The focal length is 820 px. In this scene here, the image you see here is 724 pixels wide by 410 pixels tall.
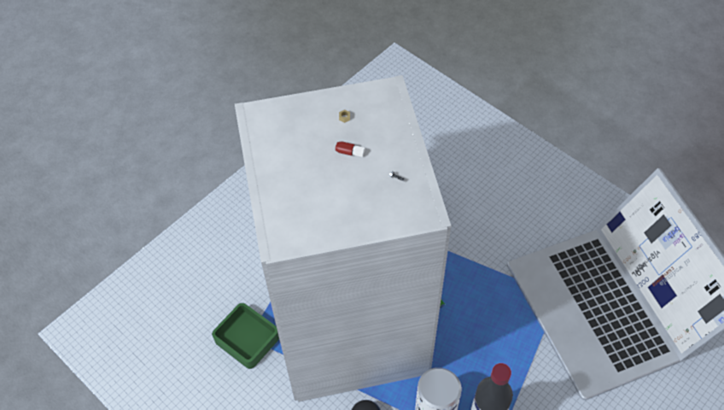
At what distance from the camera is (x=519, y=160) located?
179.3 centimetres

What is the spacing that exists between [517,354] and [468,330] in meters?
0.101

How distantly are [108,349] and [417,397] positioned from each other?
1.971ft

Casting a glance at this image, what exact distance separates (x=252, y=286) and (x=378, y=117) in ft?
1.881

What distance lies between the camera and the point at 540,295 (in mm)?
1599

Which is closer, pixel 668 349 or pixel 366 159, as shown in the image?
pixel 366 159

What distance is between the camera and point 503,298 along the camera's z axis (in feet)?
5.273

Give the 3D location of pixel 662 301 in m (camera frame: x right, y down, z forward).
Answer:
(0.567, 0.183, 1.551)

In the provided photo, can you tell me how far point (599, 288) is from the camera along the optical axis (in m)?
1.604

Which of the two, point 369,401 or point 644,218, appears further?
point 644,218

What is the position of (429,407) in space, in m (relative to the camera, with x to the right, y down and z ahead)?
(0.113, 0.340, 1.385)

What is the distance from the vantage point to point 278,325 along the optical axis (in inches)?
48.59

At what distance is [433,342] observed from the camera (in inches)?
55.67

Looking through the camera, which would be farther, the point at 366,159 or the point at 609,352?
the point at 609,352

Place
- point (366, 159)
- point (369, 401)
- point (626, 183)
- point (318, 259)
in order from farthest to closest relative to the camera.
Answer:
point (626, 183), point (369, 401), point (366, 159), point (318, 259)

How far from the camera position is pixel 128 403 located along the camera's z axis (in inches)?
59.25

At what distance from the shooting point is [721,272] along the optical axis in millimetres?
1454

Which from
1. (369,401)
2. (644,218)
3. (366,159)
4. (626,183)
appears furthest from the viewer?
(626,183)

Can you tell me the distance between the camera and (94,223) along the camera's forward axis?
9.146 feet

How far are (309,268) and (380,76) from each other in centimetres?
92.2

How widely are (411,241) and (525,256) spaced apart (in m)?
0.606

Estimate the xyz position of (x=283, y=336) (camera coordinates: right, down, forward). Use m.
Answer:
(-0.121, 0.200, 1.258)

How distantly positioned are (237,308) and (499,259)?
1.738 feet
